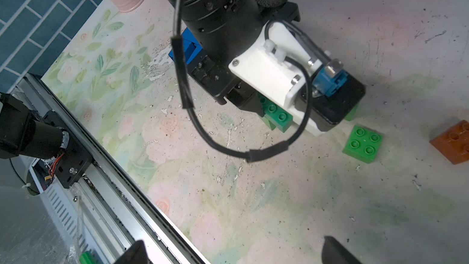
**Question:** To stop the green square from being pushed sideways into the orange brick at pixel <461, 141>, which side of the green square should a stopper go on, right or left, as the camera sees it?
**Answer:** Right

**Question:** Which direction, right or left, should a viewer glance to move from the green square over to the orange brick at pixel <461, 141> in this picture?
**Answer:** Right

